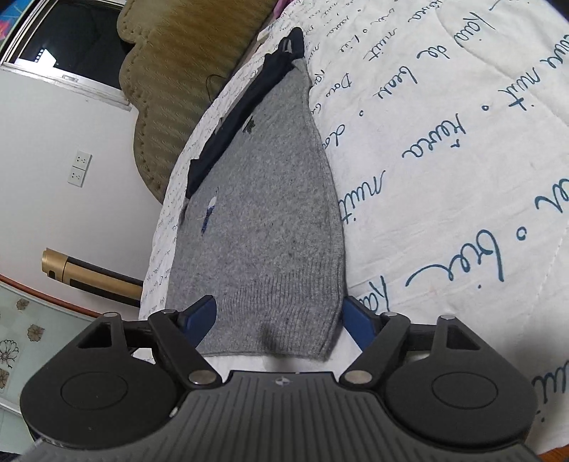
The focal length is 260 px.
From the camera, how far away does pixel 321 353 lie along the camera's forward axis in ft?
0.474

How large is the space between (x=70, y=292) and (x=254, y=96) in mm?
1376

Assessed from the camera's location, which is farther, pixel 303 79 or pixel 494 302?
pixel 303 79

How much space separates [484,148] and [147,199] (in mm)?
1327

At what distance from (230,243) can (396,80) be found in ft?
0.753

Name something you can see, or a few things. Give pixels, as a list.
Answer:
- window (67,45)

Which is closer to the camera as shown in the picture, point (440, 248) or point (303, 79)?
point (440, 248)

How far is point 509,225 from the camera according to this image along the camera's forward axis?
0.087 m

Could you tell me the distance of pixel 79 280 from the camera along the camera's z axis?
2.984ft

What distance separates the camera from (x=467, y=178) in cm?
11.0

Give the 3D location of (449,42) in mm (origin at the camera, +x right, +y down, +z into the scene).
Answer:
(114, -138, 117)

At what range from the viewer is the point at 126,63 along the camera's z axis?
2.892 ft

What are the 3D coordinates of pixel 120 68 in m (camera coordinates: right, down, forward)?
(-0.843, -0.884, 0.934)

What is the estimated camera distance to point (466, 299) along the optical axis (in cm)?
10.0

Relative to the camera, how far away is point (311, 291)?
0.555ft

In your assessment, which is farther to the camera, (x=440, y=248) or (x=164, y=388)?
(x=440, y=248)

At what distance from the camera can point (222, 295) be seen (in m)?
0.262

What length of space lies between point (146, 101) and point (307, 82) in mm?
1086
